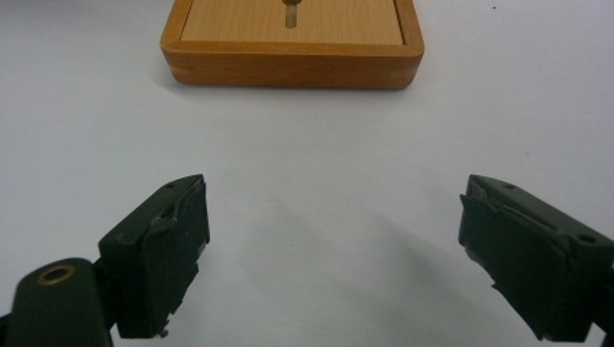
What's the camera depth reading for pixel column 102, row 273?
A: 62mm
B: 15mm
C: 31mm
A
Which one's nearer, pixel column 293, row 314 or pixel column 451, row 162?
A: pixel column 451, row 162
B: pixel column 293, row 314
B
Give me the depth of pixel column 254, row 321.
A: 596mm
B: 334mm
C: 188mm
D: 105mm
D
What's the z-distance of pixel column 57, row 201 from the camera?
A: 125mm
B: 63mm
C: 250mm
A
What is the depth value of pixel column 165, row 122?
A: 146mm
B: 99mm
A
